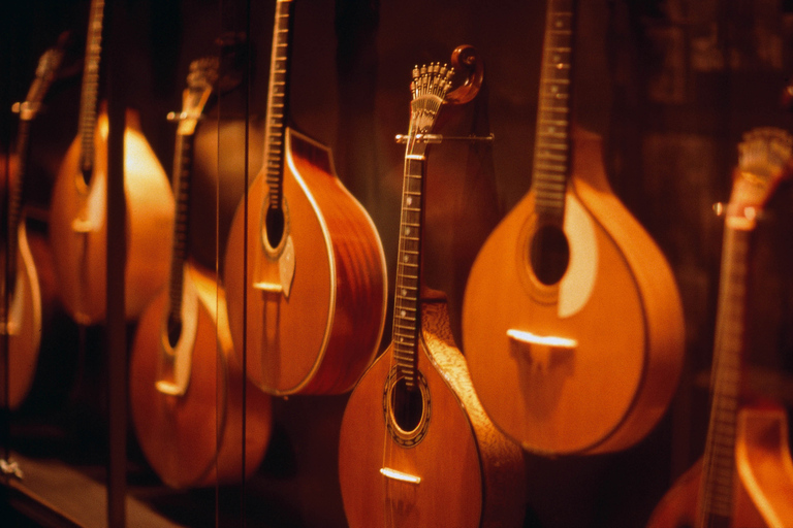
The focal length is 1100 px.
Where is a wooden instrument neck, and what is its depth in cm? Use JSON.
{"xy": [725, 383], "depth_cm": 127.1}
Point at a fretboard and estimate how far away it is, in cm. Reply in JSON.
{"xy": [410, 265], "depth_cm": 152.0}
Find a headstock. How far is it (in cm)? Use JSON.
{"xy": [42, 79], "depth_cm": 223.4}
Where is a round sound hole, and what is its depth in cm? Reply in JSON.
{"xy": [406, 408], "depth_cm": 151.5}
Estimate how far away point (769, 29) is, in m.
1.250
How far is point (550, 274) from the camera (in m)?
1.370
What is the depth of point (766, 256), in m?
1.248
